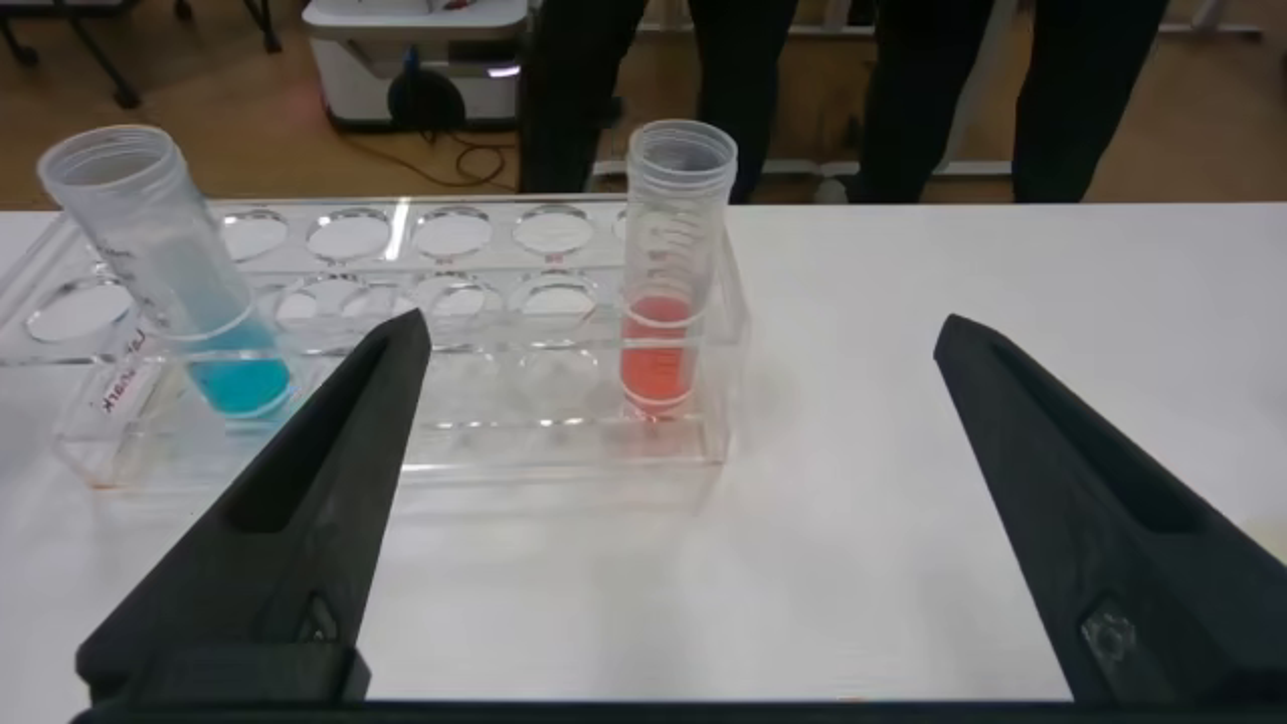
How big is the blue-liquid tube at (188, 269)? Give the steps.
True span ≈ 9.7 cm
Edge pixels: (86, 134), (285, 396)
Span in the image = √((285 - 86)² + (396 - 134)²) = 329 px
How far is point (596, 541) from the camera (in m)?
0.225
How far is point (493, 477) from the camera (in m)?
0.241
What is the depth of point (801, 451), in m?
0.254
